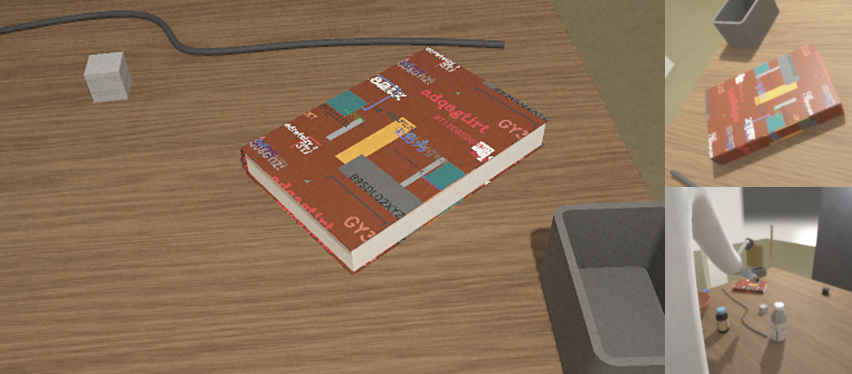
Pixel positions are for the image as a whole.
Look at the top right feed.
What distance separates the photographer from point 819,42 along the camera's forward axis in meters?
0.455

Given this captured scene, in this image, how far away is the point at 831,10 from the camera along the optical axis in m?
0.487

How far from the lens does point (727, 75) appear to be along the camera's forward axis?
501 mm

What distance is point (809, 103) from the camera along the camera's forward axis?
0.359 m

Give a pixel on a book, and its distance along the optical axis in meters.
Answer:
[769,104], 0.388 meters

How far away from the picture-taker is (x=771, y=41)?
0.508 m

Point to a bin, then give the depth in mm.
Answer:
(753, 20), 492 mm

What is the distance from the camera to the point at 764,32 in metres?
0.519
